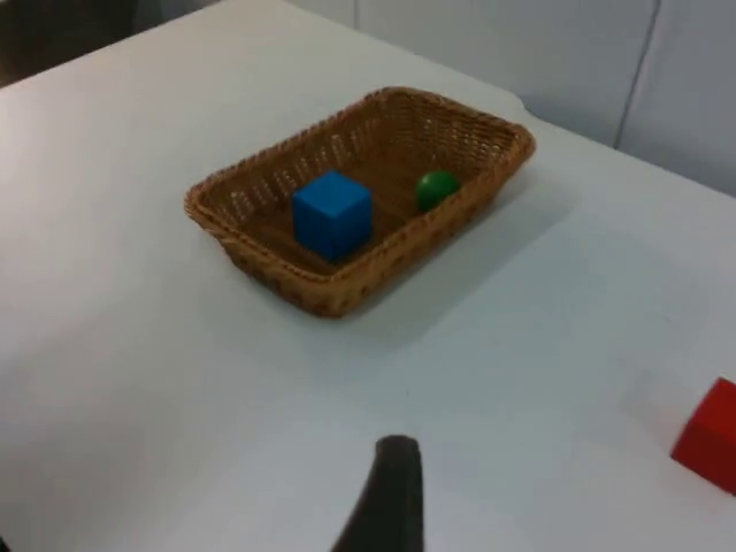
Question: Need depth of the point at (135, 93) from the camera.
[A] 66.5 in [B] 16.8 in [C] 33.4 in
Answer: [C] 33.4 in

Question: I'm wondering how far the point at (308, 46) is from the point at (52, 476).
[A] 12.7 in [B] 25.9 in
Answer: [B] 25.9 in

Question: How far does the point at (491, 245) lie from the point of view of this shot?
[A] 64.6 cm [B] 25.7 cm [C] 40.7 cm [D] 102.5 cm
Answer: [A] 64.6 cm

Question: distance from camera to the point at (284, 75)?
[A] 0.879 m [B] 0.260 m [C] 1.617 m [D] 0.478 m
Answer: [A] 0.879 m

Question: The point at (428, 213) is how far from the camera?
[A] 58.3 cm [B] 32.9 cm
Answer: [A] 58.3 cm

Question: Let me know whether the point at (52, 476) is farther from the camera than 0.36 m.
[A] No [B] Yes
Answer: [B] Yes

